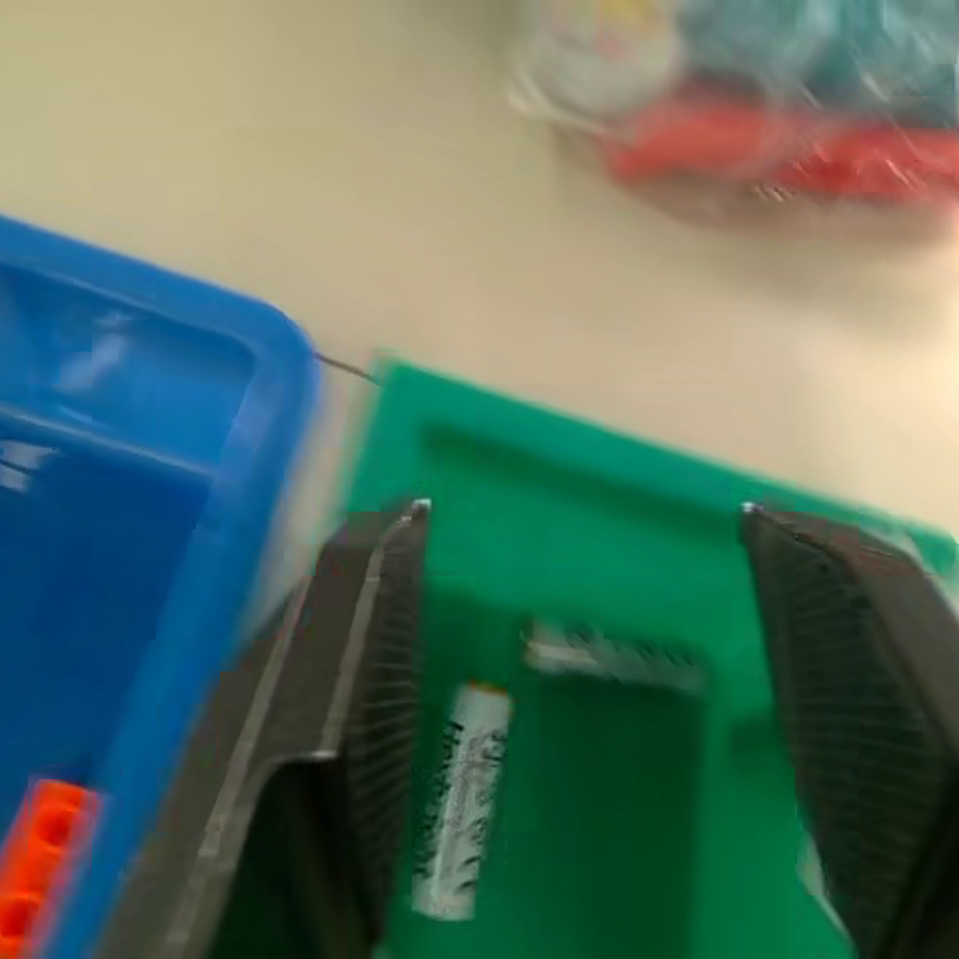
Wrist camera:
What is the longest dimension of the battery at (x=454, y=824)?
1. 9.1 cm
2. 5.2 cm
2
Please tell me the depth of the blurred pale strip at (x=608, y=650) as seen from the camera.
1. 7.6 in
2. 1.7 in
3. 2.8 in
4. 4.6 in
1
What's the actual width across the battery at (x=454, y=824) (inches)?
0.5 in
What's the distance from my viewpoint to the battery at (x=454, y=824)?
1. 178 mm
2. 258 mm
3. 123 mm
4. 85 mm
1
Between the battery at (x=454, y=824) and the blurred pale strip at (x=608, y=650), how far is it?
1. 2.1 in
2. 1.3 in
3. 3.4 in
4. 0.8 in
1
